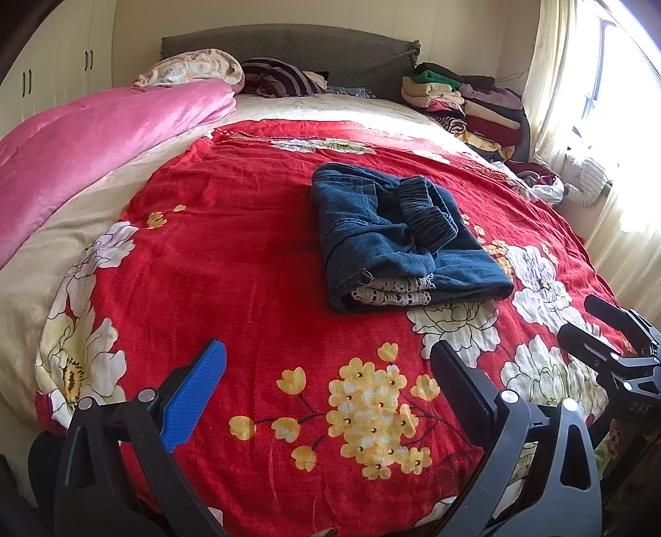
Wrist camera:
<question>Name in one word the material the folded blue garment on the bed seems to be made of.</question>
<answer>Denim</answer>
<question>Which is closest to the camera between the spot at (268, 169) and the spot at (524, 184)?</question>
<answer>The spot at (268, 169).</answer>
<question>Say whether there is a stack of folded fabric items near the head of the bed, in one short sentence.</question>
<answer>Yes, a stack of folded fabric items is near the head of the bed.</answer>
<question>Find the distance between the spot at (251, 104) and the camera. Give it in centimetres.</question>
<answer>Approx. 95.1 centimeters.</answer>
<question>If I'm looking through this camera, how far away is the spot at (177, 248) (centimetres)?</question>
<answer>Approx. 21.3 centimeters.</answer>
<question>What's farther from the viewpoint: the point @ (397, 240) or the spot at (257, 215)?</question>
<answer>The spot at (257, 215).</answer>
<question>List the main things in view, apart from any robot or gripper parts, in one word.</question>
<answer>Bed, blanket, pillows, clothes, headboard, curtain, window, cabinet</answer>
